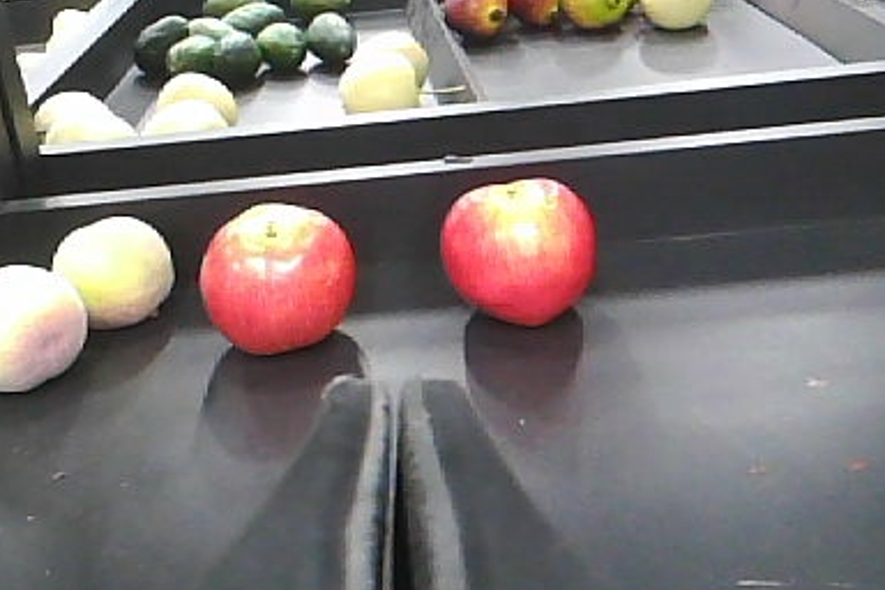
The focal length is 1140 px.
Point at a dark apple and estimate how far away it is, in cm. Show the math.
Location: (522, 236)
Edges: (441, 252), (595, 252)
Apparent size = 595 − 441 = 154 px
Actual size ≈ 9.6 cm
Distance from the camera = focal length × actual size / apparent size = 1140 × 9.6 / 154 = 71.1 cm
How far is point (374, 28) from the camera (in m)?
1.490
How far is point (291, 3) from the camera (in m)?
1.518
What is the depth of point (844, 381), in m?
0.623
